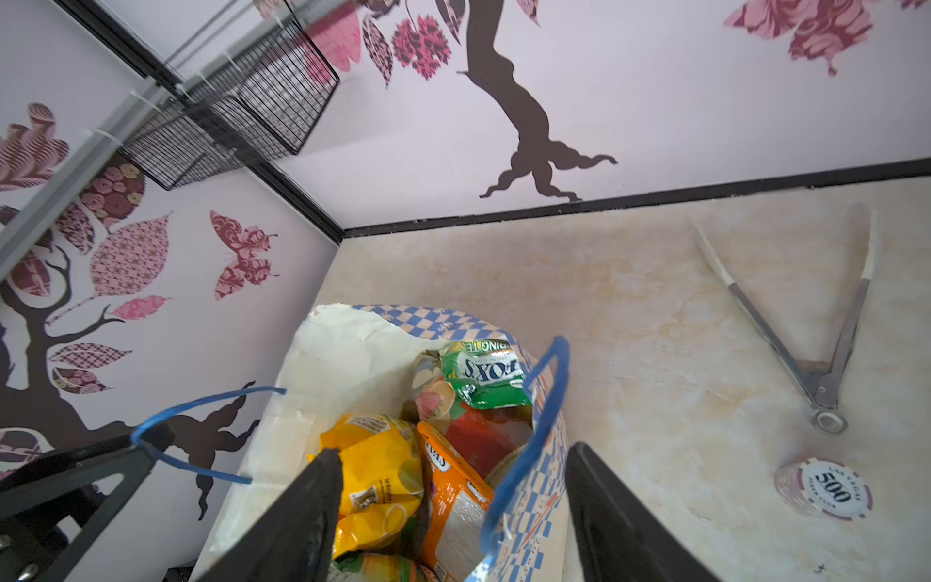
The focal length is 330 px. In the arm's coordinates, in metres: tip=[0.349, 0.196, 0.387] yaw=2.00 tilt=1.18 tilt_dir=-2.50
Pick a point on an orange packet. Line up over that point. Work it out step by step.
Orange packet: pixel (460, 495)
Going straight down, the gripper lands at: (611, 532)
Error right in the image ~ -0.105 m
Error up in the image ~ 0.020 m
Image right, in the arm's axes = (cos(yaw), sin(yaw)) = (cos(2.00), sin(2.00)) = (-0.416, 0.909)
Image up, in the arm's axes = (-sin(yaw), cos(yaw)) = (-0.909, -0.416)
Move = error right * image right + error up * image up = -0.105 * (-0.416, 0.909) + 0.020 * (-0.909, -0.416) = (0.025, -0.104) m
New position = tip + move = (0.349, 0.196) + (0.025, -0.104) = (0.374, 0.092) m
Distance to move = sqrt(0.025**2 + (-0.104)**2) = 0.107 m
Lined up to begin with (within 0.02 m)? 0.107 >= 0.02, so no
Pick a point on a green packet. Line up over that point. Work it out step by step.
Green packet: pixel (483, 372)
Going straight down, the gripper lands at: (611, 532)
Error right in the image ~ -0.082 m
Error up in the image ~ 0.129 m
Image right, in the arm's axes = (cos(yaw), sin(yaw)) = (cos(2.00), sin(2.00)) = (-0.416, 0.909)
Image up, in the arm's axes = (-sin(yaw), cos(yaw)) = (-0.909, -0.416)
Move = error right * image right + error up * image up = -0.082 * (-0.416, 0.909) + 0.129 * (-0.909, -0.416) = (-0.083, -0.128) m
New position = tip + move = (0.349, 0.196) + (-0.083, -0.128) = (0.266, 0.068) m
Distance to move = sqrt((-0.083)**2 + (-0.128)**2) = 0.153 m
Lined up to begin with (within 0.02 m)? 0.153 >= 0.02, so no
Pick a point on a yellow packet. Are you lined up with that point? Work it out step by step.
Yellow packet: pixel (376, 443)
Going straight down, the gripper lands at: (611, 532)
Error right in the image ~ -0.171 m
Error up in the image ~ 0.057 m
Image right, in the arm's axes = (cos(yaw), sin(yaw)) = (cos(2.00), sin(2.00)) = (-0.416, 0.909)
Image up, in the arm's axes = (-sin(yaw), cos(yaw)) = (-0.909, -0.416)
Move = error right * image right + error up * image up = -0.171 * (-0.416, 0.909) + 0.057 * (-0.909, -0.416) = (0.019, -0.179) m
New position = tip + move = (0.349, 0.196) + (0.019, -0.179) = (0.368, 0.017) m
Distance to move = sqrt(0.019**2 + (-0.179)**2) = 0.180 m
Lined up (within 0.02 m)? 0.180 >= 0.02, so no
